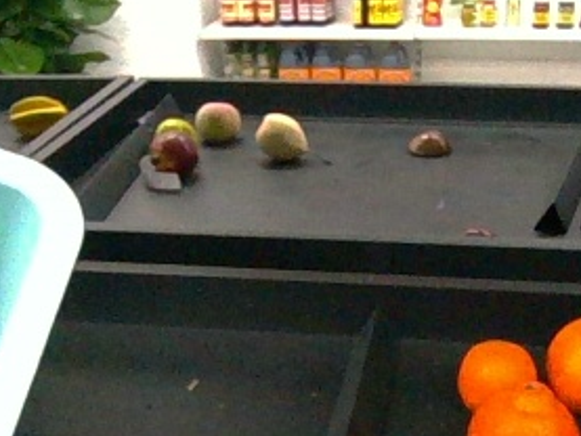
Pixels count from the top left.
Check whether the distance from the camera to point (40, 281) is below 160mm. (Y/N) N
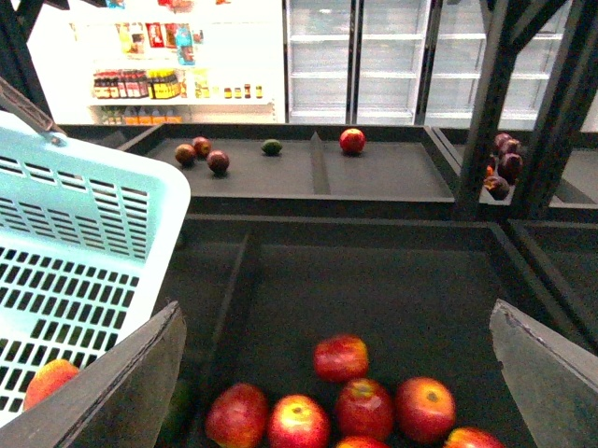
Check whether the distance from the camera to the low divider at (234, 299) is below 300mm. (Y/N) N
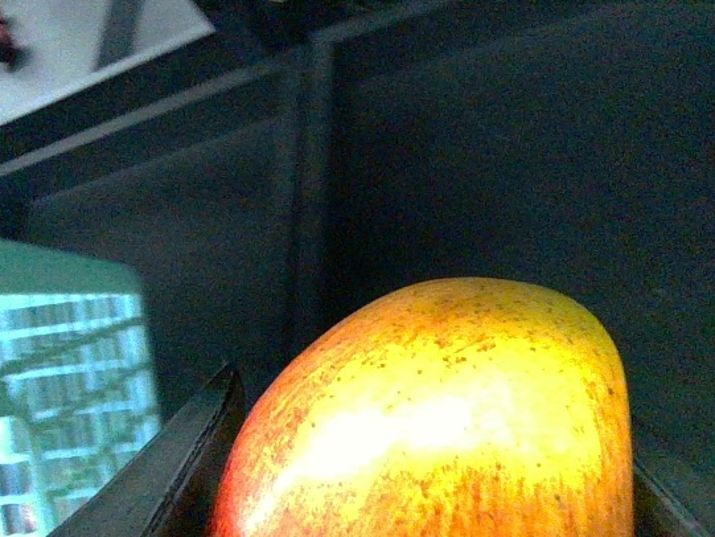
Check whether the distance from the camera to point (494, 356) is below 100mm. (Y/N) Y
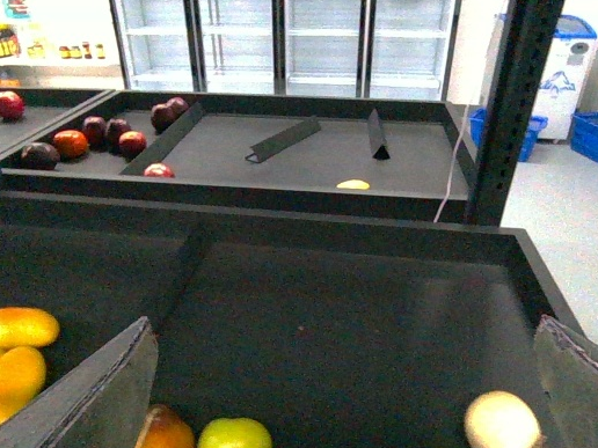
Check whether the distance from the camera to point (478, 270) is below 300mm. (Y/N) N
